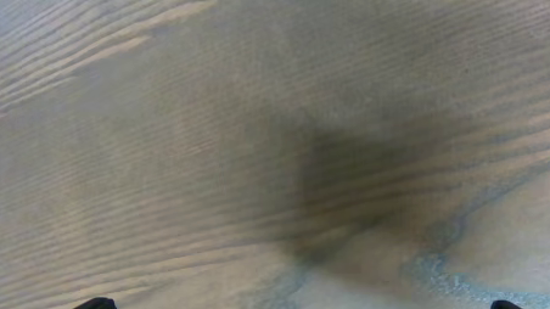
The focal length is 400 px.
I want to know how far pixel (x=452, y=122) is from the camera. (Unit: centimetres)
21.2 centimetres.
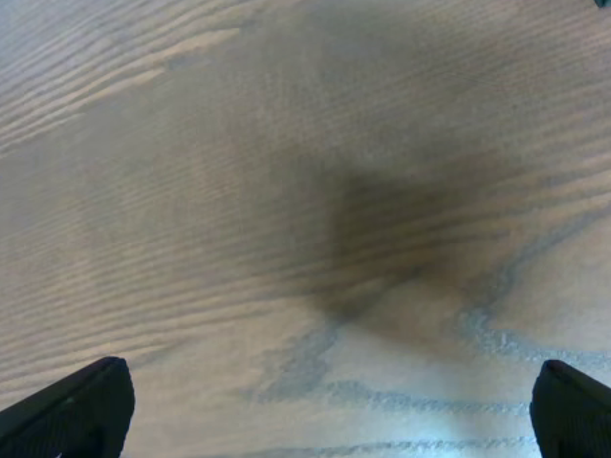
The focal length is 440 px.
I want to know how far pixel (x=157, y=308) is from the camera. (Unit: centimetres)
27.0 centimetres.
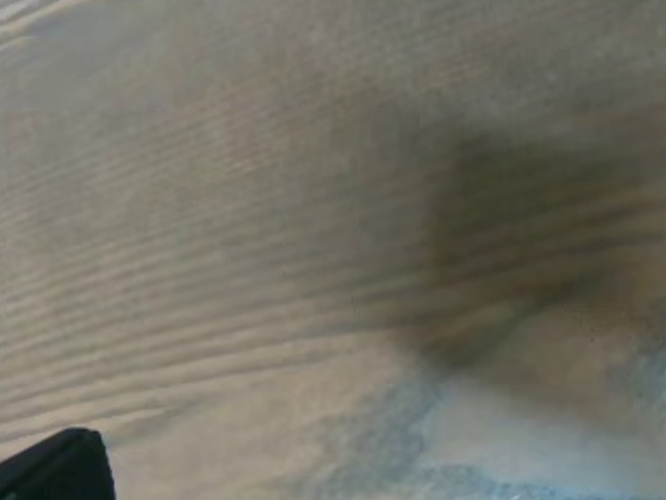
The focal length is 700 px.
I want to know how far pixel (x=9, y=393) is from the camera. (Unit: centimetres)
30.6 centimetres.
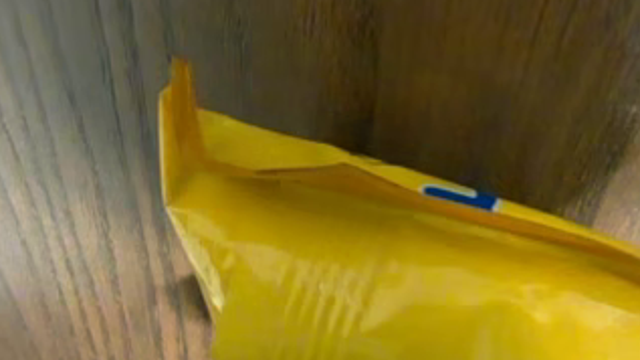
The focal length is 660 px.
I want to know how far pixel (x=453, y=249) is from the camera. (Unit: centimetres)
6.9 centimetres.
